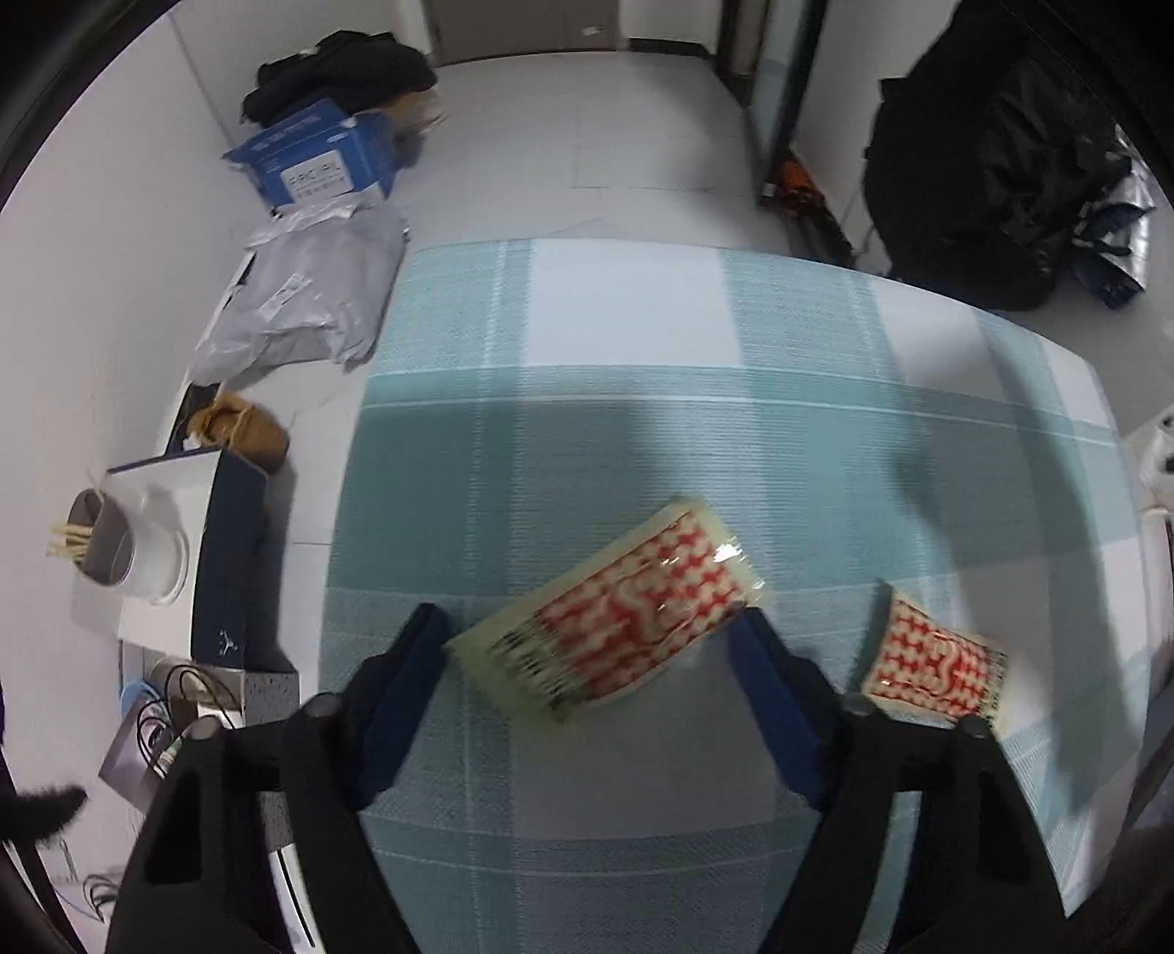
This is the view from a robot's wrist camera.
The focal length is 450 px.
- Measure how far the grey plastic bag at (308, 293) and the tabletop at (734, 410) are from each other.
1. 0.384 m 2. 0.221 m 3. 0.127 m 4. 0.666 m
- 4
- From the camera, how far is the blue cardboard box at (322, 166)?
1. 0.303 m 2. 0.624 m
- 2
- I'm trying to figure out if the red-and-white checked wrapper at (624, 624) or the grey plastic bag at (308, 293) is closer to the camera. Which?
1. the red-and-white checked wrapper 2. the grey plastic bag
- 1
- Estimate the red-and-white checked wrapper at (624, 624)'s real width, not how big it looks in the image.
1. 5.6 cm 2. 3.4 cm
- 2
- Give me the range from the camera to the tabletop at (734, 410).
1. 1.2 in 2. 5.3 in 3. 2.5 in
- 2
